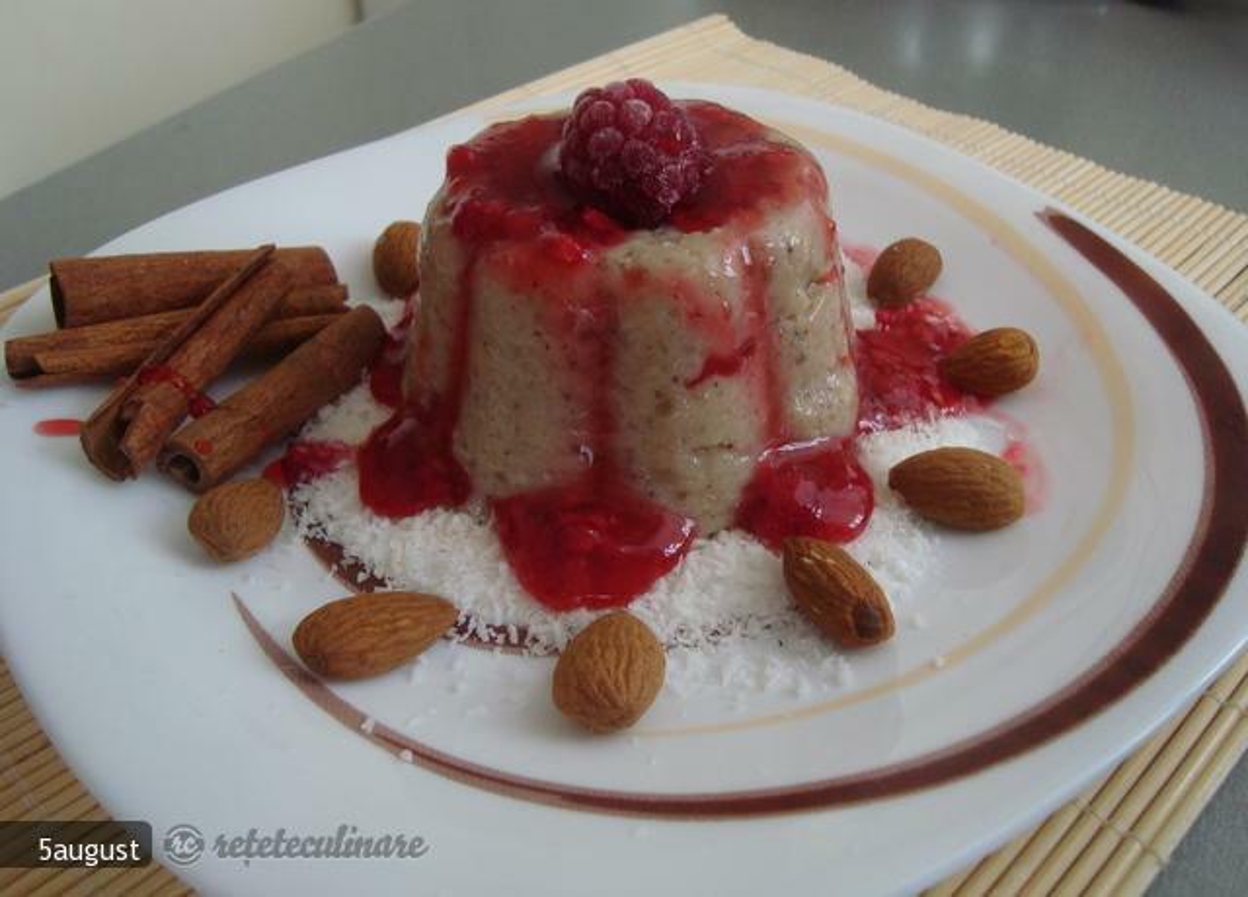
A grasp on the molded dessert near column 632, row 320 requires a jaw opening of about 6.8 centimetres.
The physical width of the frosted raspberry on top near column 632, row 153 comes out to 2.2 centimetres.
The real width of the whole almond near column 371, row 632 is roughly 1.1 centimetres.
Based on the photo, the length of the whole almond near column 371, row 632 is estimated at 2.4 centimetres.
